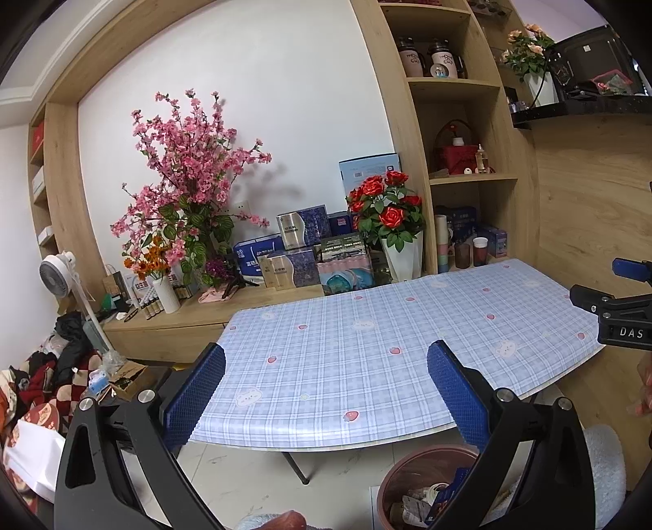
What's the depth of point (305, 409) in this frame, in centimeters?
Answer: It's 46.2cm away.
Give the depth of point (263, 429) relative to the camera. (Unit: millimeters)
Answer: It's 428mm away.
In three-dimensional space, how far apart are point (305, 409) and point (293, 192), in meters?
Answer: About 0.997m, straight-line.
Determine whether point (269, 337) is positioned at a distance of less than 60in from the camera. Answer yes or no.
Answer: Yes.
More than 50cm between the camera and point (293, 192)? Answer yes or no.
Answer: Yes.
